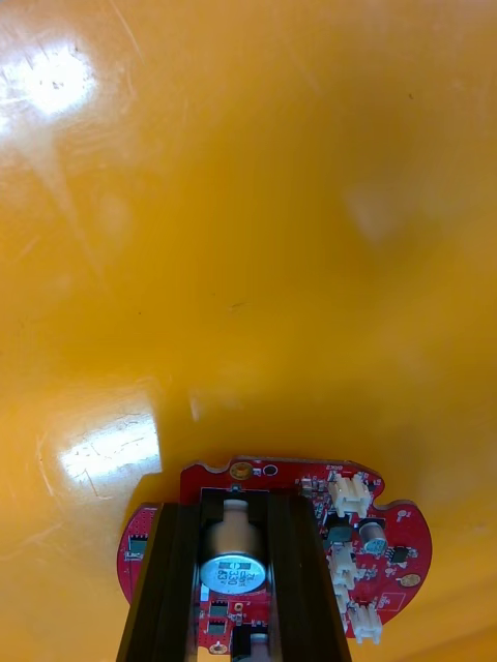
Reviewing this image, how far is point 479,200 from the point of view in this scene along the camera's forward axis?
0.279 ft

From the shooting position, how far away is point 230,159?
7.5cm

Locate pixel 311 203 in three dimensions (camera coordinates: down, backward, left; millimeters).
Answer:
(-23, -81, -14)

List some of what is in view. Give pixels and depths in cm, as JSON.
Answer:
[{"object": "board", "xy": [388, 538], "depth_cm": 11.3}]

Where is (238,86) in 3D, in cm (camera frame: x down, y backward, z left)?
(-4.1, -7.0, 0.0)

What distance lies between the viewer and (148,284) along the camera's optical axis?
3.30 inches

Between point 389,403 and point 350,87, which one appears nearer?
point 350,87

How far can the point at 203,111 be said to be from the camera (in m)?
0.07

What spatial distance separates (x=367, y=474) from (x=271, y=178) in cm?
8.1

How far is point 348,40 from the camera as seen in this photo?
69mm

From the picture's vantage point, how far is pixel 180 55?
6.7 cm

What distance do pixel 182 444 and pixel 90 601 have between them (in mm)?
70

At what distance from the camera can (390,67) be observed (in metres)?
0.07

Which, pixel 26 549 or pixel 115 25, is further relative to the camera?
pixel 26 549

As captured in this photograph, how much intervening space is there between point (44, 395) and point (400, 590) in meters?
0.12

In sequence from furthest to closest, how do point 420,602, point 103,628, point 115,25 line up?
point 420,602
point 103,628
point 115,25

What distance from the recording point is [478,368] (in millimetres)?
106

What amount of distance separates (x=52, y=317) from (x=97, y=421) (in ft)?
0.09
